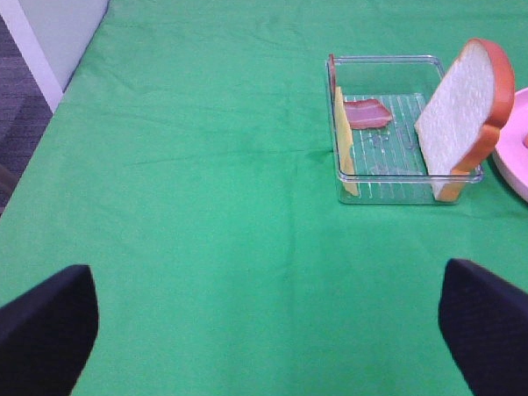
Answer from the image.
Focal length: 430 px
<question>I'm teleoperating. How do I nudge the gripper in its own frame to get to the crust near (503, 76)?</question>
<answer>19.7 centimeters to the right; 2.3 centimeters up; 26.0 centimeters forward</answer>
<question>How far ahead of the fingertips is the bacon near (366, 113), measured along the gripper's pointing direction?</question>
<answer>~40.8 centimeters</answer>
<question>How big is the gap between the gripper tips and the plate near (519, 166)?</question>
<answer>~43.0 centimeters</answer>
<question>Is the target, the bacon near (366, 113), left or right of where the fingers are?</question>
<answer>Right</answer>
